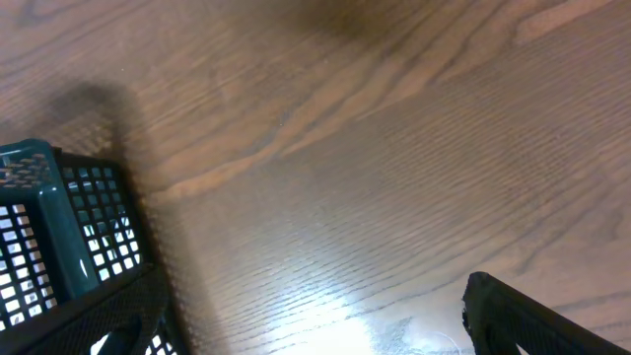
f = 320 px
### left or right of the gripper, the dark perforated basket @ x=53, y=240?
Measured against the claw, the dark perforated basket lies left.

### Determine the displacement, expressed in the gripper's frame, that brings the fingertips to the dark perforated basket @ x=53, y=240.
The hand-frame displacement from the fingertips to the dark perforated basket @ x=53, y=240 is 10.3 inches left, 4.7 inches down and 7.5 inches forward.

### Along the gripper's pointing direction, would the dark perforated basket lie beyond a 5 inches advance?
yes

